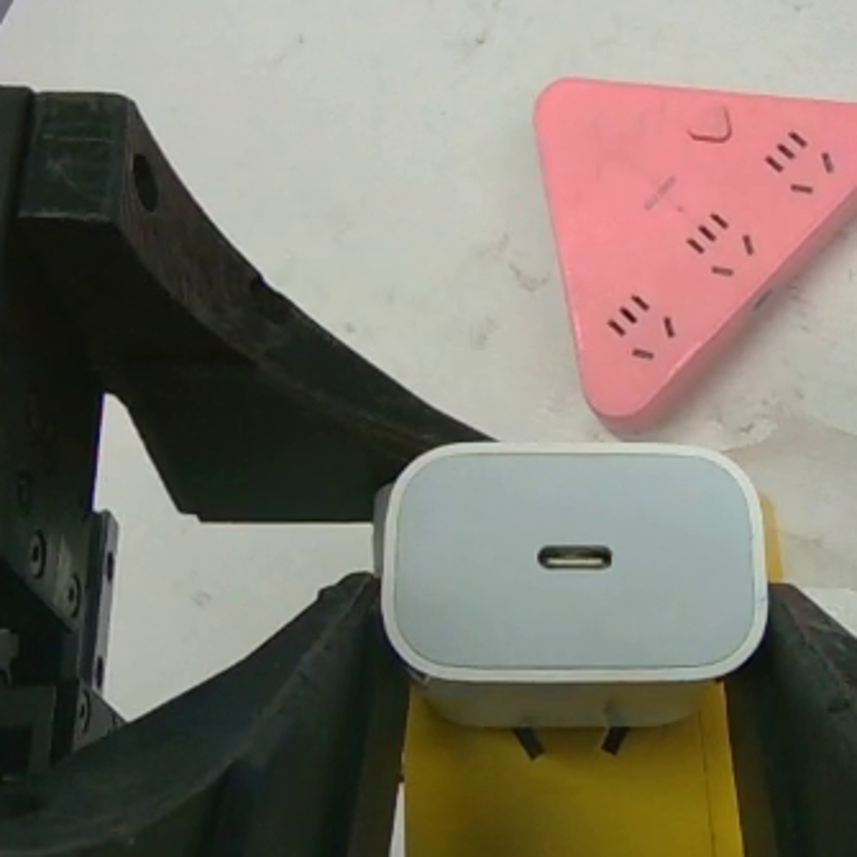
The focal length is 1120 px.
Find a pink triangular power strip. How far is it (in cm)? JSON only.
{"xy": [704, 182], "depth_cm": 41.1}
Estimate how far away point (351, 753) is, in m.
0.112
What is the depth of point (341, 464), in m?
0.200
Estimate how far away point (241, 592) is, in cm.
46.6
